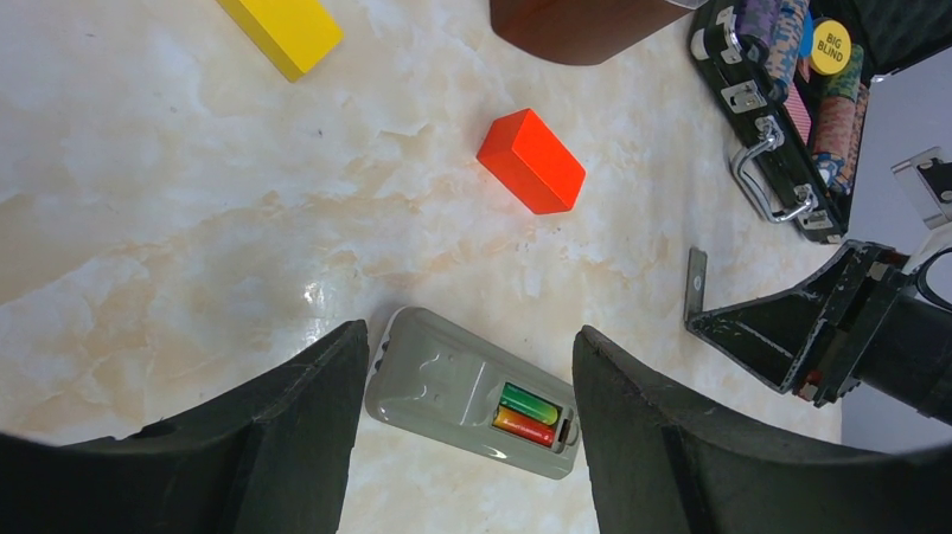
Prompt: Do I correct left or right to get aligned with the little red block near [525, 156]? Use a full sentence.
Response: To line up with the little red block near [525, 156], the gripper must shift right.

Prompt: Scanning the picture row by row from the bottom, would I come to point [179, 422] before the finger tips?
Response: Yes.

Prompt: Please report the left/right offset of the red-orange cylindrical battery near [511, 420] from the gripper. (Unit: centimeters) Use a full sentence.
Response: With respect to the gripper tips, the lateral displacement of the red-orange cylindrical battery near [511, 420] is 2.1 cm to the right.

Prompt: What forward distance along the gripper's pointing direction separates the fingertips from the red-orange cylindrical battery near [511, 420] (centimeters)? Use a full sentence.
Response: The forward offset of the red-orange cylindrical battery near [511, 420] from the gripper's fingertips along the gripper's axis is 2.0 cm.

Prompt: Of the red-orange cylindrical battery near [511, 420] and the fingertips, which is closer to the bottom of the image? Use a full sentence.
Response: The red-orange cylindrical battery near [511, 420] is nearer the bottom of the image than the fingertips.

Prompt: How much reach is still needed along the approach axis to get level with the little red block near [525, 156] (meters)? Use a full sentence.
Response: The approach depth from the fingertips to the little red block near [525, 156] is about 0.114 m.

